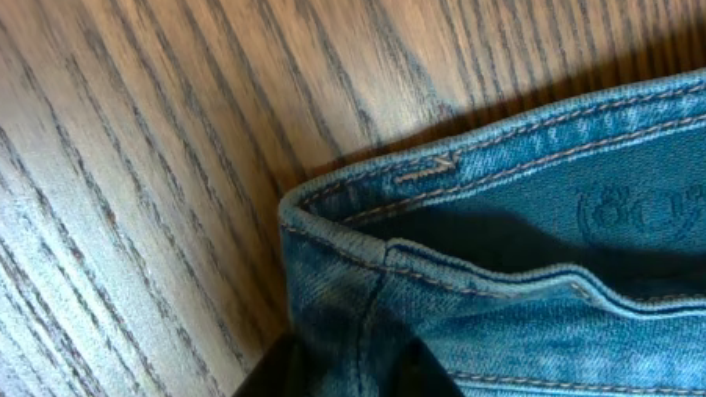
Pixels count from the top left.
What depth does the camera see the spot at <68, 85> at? 8.3cm
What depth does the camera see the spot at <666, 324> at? 10.0cm
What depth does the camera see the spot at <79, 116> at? 8.4cm
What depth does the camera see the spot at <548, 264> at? 9.7cm
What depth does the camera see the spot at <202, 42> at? 8.4cm
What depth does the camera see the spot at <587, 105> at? 9.2cm
